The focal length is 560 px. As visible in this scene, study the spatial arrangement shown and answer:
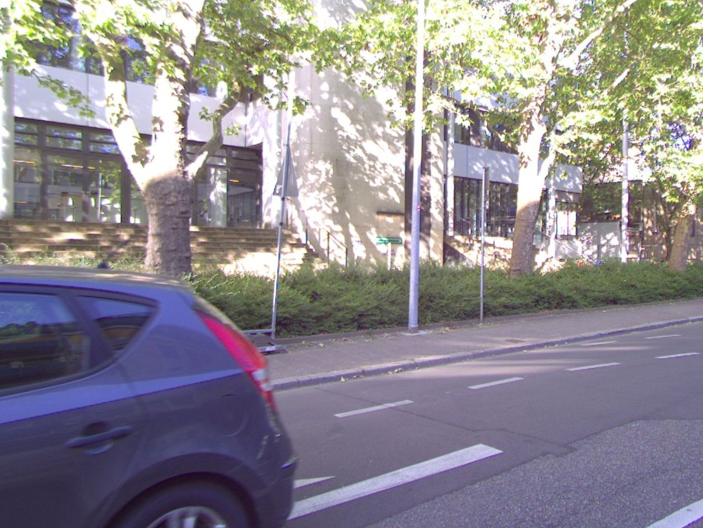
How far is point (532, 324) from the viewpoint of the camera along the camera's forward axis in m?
11.5

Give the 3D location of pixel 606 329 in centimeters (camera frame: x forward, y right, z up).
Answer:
(1115, 526, -130)

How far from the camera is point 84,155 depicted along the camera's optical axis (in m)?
19.5

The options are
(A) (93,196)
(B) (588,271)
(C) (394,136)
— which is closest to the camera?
(B) (588,271)

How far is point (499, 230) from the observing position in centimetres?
2769

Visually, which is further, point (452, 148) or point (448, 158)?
point (452, 148)

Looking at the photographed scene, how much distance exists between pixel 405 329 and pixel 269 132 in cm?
1245

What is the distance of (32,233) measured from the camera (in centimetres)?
1442

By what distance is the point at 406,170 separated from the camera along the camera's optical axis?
21043mm

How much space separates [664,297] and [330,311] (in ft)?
39.7

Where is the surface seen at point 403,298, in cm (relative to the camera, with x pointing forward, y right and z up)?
(1120, 106, -66)

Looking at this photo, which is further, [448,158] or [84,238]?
[448,158]

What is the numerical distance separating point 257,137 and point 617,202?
2985cm

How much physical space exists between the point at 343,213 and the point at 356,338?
33.4 ft

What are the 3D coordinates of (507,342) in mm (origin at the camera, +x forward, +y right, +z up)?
(9660, 2756, -1320)

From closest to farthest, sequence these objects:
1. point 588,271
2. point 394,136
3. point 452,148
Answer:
point 588,271, point 394,136, point 452,148

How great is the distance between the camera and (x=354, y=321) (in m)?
10.1

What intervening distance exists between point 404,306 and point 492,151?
22105 millimetres

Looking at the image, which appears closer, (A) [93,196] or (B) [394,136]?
(B) [394,136]

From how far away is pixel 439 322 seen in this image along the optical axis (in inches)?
438

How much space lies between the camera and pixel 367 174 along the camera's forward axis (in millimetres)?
19945

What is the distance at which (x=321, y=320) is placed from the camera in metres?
9.84

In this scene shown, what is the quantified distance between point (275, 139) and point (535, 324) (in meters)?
11.1
